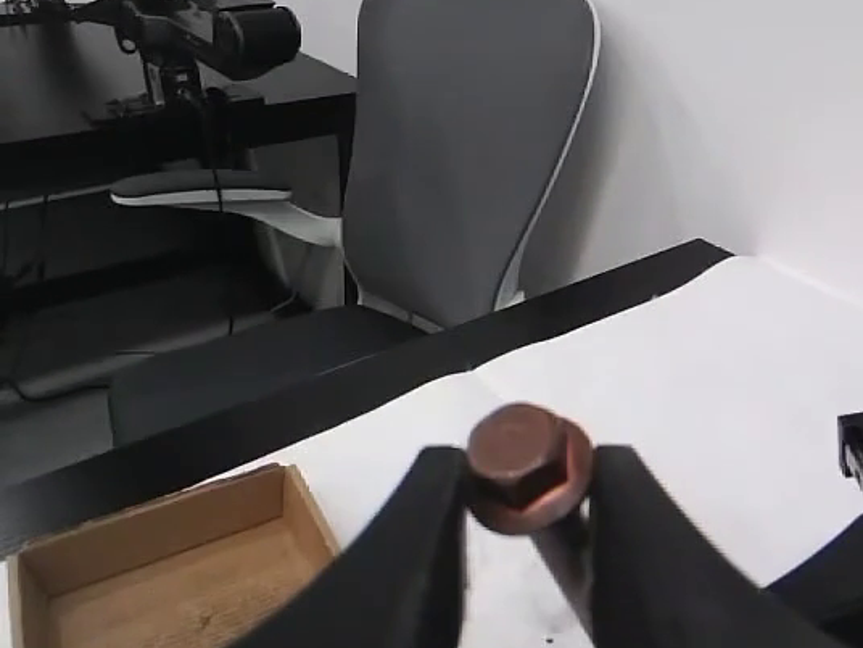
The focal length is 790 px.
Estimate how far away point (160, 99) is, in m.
1.251
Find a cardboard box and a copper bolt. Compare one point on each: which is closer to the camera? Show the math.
Cardboard box: at (123, 598), depth ≈ 46.0 cm
Copper bolt: at (532, 460), depth ≈ 10.8 cm
Compare the depths: 10.8 < 46.0
Closer: copper bolt
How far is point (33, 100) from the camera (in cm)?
128.7
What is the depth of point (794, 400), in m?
0.654
